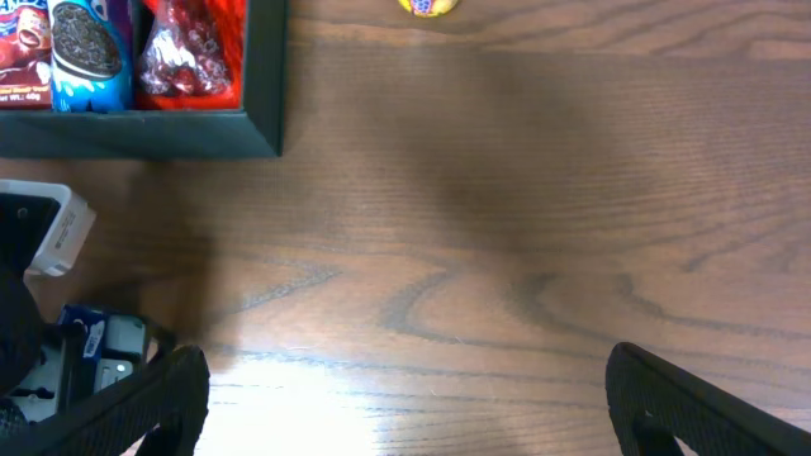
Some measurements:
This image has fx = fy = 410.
Should the red pouch at (209, 18) be slid right or left to be centred horizontally, assuming the camera doesn't move? Answer in JSON.

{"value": "right"}

Is the box at (237, 133) within a 10 inches straight-line reach from the fingertips of the gripper? Answer in JSON.

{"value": true}

Vertically in the frame, which direction is the red pouch at (209, 18) from the box at (237, 133): down or up? Answer in JSON.

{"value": "up"}

